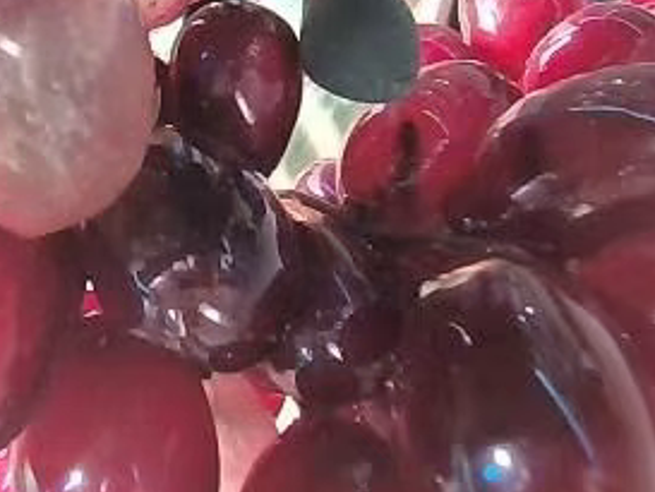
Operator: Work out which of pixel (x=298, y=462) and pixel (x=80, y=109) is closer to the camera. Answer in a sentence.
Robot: I'd say pixel (x=80, y=109).
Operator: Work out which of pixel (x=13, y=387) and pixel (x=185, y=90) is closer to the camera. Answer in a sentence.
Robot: I'd say pixel (x=13, y=387).
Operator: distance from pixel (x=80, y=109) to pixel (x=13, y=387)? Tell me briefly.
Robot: Looks like 2.9 cm.
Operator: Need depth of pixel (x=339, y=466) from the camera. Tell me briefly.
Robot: 9.0 cm, roughly.
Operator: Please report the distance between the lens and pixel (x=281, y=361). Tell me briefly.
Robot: 9.6 cm.
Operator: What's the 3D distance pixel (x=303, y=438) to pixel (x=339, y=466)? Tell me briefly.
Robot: 0.6 cm or so.
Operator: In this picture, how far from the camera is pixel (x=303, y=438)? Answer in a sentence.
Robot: I'd say 9.4 cm.
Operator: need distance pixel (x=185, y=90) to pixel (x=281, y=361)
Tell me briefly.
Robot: Straight line: 3.9 cm.
